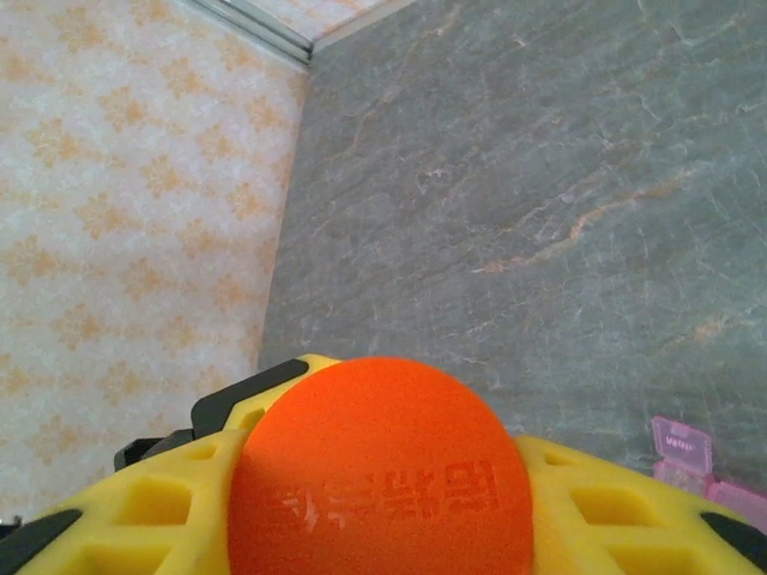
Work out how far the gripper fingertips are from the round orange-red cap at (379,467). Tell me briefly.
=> I'd put it at 2.4 cm.
